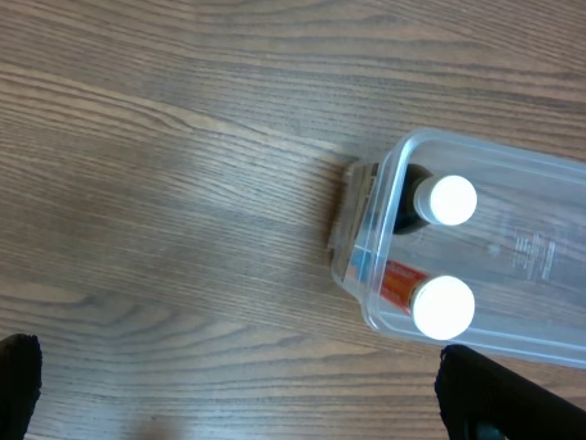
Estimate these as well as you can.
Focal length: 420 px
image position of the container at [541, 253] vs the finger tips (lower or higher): higher
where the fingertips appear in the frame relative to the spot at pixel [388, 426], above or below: above
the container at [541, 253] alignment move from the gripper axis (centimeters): right by 28.1, then down by 13.0
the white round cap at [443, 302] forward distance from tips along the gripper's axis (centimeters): 10.5
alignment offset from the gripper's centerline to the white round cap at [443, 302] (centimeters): right by 10.9, then down by 6.7
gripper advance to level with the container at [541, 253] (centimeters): 25.5
